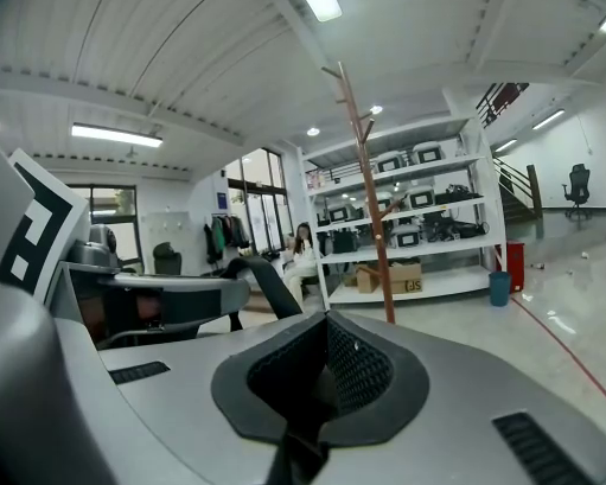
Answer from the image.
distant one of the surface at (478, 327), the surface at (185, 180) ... the surface at (185, 180)
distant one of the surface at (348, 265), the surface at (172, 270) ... the surface at (348, 265)
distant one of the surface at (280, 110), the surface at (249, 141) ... the surface at (249, 141)
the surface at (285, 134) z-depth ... 2.62 meters
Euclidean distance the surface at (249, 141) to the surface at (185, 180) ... 2.08 meters
